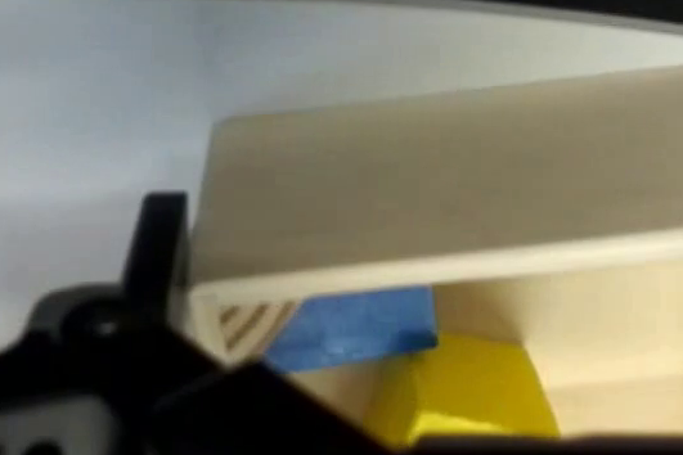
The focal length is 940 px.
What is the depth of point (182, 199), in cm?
15.1
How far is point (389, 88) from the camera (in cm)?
20.3
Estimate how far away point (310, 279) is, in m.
0.146
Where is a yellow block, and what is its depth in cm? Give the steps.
Location: (457, 388)
Edges: (376, 393), (539, 381)
Apparent size = √((539 − 376)² + (393 − 381)²) = 163 px
True size ≈ 3.9 cm
Depth = focal length × true size ÷ apparent size = 940 × 3.9 ÷ 163 = 22.5 cm
